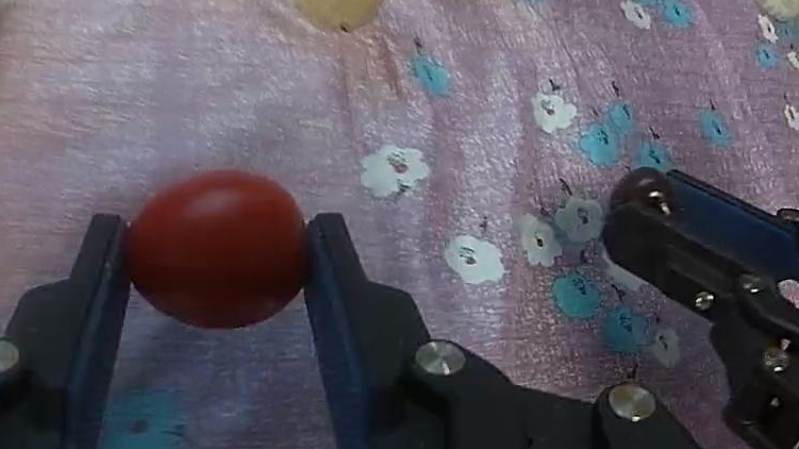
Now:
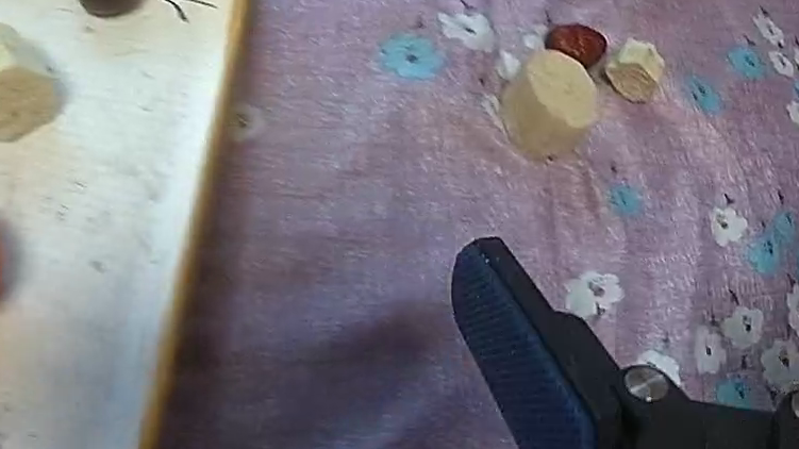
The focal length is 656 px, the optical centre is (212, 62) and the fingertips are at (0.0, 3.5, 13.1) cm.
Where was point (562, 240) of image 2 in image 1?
[357, 113]
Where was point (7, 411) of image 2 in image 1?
out of view
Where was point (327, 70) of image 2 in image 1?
out of view
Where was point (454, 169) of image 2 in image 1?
[232, 35]
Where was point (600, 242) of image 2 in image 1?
[402, 116]
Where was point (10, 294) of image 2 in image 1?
out of view
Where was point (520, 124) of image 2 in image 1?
out of view
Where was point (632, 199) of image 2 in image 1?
[440, 76]
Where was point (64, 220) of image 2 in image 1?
out of view
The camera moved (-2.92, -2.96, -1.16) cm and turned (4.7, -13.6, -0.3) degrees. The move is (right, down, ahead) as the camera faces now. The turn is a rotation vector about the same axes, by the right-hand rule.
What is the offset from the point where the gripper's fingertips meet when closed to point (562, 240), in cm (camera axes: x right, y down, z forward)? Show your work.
In image 1: (357, 113)
Lens distortion: too large to triangulate
Depth by eye ≈ 20.0 cm
Right of the camera ≈ 12.3 cm
Down from the camera ≈ 6.2 cm
From the fingertips = (right, down, depth) - fingertips = (12.3, 6.2, 20.0) - (0.0, 3.5, 13.1) = (12.3, 2.7, 6.9) cm
Would closing now pinch that exact spot? no
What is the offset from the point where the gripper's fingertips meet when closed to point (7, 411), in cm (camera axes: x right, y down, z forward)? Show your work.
In image 1: out of view, so can't triangulate
Depth by eye ≈ 16.4 cm
Right of the camera ≈ -5.9 cm
Down from the camera ≈ 10.1 cm
From the fingertips = (right, down, depth) - fingertips = (-5.9, 10.1, 16.4) - (0.0, 3.5, 13.1) = (-5.9, 6.6, 3.3) cm
Would closing now pinch that exact spot? no
